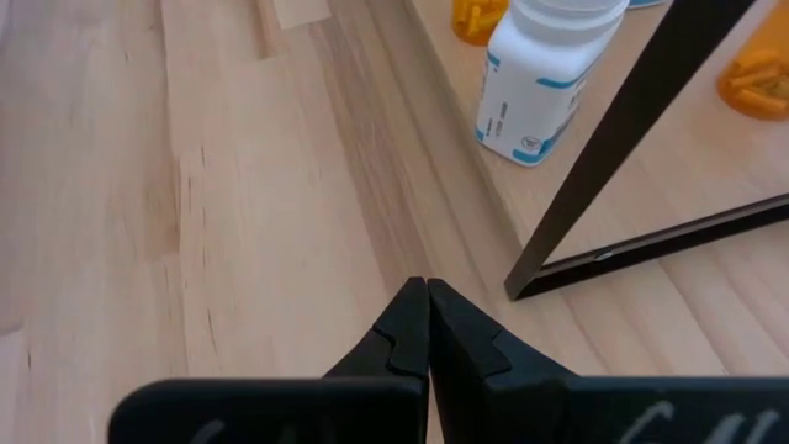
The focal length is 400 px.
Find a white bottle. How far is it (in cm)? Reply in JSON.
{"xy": [543, 74], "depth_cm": 14.2}
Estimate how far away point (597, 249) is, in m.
0.173
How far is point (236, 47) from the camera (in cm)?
31.2
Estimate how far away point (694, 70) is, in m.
0.063
